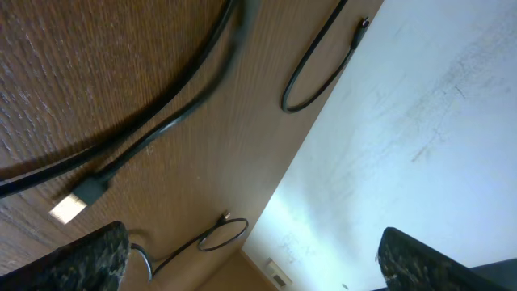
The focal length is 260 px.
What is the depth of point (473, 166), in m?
0.36
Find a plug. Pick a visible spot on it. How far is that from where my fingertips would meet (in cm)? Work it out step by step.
Where the fingertips would meet: at (256, 238), depth ≈ 9.5 cm
Plug: at (90, 189), depth ≈ 16.7 cm
Ahead = object depth - fingertip depth = 16.7 - 9.5 = 7.2 cm
Right of the fingertips ≈ -10.7 cm
Down from the fingertips ≈ -0.6 cm
Total distance = √(ahead² + right² + down²) = √(7.2² + (-10.7)² + (-0.6)²) = 12.9 cm
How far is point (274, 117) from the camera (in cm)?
33.5
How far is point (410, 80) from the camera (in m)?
0.36
